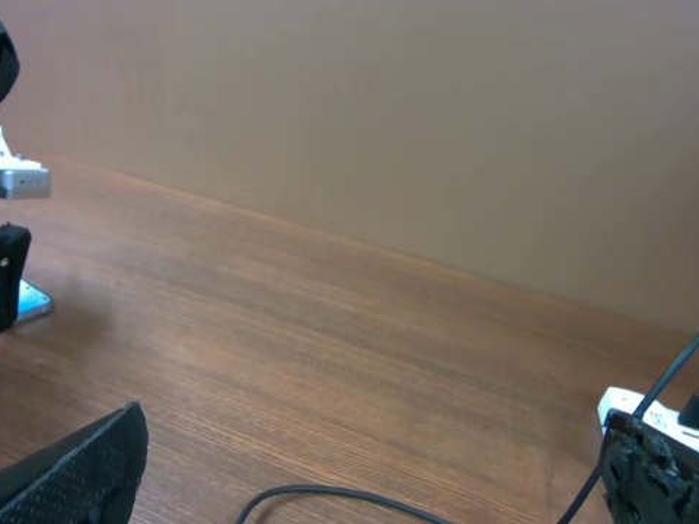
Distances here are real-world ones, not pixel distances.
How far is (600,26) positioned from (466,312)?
0.328 metres

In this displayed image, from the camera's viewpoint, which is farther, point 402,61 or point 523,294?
point 523,294

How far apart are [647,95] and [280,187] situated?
0.447 m

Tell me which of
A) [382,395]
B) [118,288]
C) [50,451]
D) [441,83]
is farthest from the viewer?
[441,83]

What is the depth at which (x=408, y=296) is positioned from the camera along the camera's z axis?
1.720 feet

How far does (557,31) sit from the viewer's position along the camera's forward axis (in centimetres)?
48.1

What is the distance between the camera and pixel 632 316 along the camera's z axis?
57.1cm

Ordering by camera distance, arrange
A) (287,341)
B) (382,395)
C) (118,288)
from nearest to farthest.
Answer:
1. (382,395)
2. (287,341)
3. (118,288)

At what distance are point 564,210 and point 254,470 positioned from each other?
446 millimetres

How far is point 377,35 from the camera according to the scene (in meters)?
0.537

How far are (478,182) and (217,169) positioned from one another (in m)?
0.354

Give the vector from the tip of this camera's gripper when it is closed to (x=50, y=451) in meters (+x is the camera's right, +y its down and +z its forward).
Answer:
(-0.051, -0.005, -0.020)

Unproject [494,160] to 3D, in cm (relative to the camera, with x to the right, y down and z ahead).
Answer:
(17.2, -12.0, 55.0)

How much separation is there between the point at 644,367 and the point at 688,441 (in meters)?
0.195

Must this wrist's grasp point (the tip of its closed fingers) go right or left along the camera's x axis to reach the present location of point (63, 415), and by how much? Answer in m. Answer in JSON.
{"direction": "left", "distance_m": 0.188}

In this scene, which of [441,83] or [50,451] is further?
[441,83]

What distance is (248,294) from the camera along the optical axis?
47.3 centimetres

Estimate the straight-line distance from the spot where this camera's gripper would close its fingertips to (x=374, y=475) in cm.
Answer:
23.6

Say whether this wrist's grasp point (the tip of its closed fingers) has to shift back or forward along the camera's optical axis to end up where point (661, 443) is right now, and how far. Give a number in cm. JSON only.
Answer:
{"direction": "back", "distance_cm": 2.1}

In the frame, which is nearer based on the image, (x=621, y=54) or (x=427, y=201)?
(x=621, y=54)

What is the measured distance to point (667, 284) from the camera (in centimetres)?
54.4

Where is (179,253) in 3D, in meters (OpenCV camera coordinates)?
(-0.183, -0.009, 0.522)

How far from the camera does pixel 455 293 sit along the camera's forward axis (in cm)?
54.9

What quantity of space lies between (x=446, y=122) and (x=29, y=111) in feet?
2.014

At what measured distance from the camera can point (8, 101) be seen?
28.56 inches

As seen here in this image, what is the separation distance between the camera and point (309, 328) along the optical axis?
43.9 cm

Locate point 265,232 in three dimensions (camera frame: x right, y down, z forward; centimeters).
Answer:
(-10.6, -3.8, 61.0)
